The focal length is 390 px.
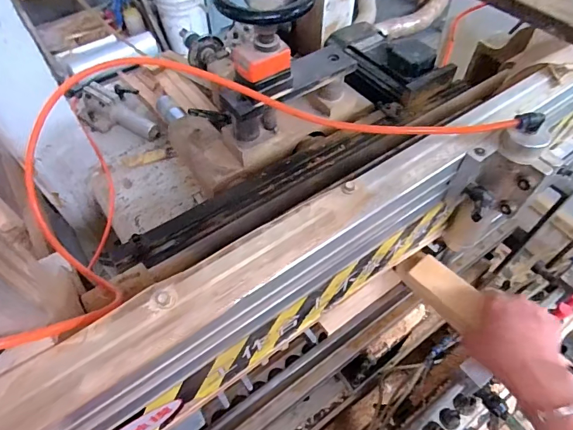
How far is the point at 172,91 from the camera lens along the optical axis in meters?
0.914

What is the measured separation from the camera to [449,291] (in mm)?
478

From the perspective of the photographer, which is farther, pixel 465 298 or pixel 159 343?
pixel 465 298

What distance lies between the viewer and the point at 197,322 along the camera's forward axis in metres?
0.262

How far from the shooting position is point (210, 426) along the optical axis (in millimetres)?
450

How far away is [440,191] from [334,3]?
64.9 centimetres

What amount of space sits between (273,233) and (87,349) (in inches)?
5.69

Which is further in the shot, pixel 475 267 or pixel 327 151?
pixel 475 267

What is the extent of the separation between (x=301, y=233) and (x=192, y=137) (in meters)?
0.416

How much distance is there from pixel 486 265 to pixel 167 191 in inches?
31.63

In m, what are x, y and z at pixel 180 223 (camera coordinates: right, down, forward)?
(-0.149, 0.012, 0.549)

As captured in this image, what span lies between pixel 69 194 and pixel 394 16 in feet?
8.006

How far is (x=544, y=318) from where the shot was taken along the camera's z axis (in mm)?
384

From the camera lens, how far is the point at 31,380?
235 millimetres

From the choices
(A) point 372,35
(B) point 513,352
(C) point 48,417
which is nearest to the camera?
(C) point 48,417

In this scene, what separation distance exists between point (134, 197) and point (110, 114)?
0.681 ft

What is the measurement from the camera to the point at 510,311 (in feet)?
1.311

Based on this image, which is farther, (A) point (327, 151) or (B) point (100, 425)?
(A) point (327, 151)

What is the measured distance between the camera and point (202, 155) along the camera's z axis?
61.6cm

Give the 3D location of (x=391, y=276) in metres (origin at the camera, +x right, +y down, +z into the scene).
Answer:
(0.141, 0.083, 0.525)

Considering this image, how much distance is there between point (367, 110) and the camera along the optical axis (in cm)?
68.1

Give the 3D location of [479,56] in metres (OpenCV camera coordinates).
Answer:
(0.348, -0.286, 0.704)

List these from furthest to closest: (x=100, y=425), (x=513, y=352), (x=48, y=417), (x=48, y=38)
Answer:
(x=48, y=38), (x=513, y=352), (x=100, y=425), (x=48, y=417)
